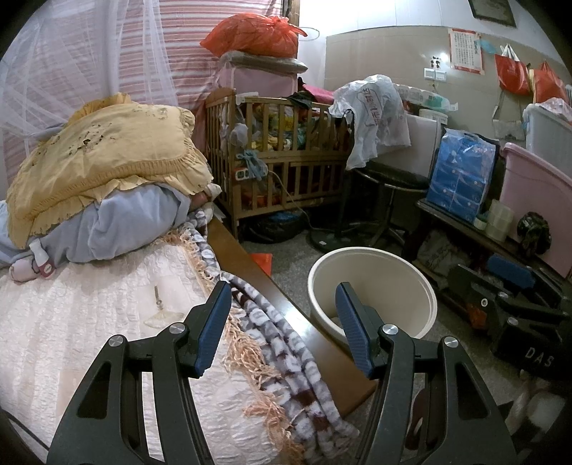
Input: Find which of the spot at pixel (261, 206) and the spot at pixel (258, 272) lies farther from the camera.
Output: spot at pixel (261, 206)
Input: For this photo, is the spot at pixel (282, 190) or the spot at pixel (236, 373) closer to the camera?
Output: spot at pixel (236, 373)
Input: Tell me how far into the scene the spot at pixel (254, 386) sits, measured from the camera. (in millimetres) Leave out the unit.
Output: 213
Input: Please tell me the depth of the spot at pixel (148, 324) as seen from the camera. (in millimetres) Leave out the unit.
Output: 283
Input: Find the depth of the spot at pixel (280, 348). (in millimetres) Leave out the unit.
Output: 253
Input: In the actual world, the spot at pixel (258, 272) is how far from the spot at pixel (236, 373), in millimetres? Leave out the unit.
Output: 214
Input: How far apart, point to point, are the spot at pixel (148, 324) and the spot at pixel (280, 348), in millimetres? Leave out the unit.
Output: 214
